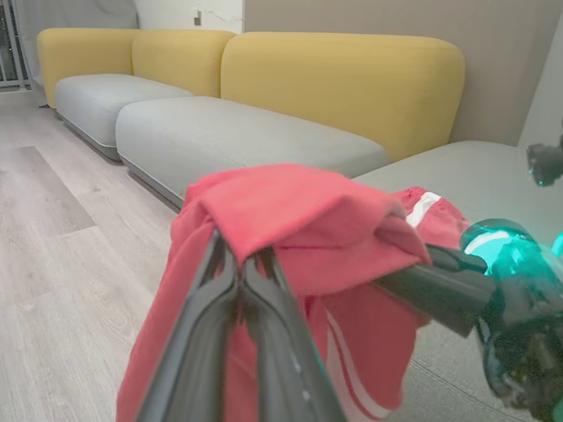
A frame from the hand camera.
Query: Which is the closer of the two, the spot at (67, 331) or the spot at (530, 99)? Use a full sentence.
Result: When the spot at (67, 331) and the spot at (530, 99) are compared by distance to the camera, the closer is the spot at (67, 331).
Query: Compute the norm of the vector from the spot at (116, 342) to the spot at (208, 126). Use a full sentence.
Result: A straight line from the spot at (116, 342) to the spot at (208, 126) would be 2.4 ft long.
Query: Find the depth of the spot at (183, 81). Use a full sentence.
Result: From the lens, the spot at (183, 81) is about 7.0 ft away.
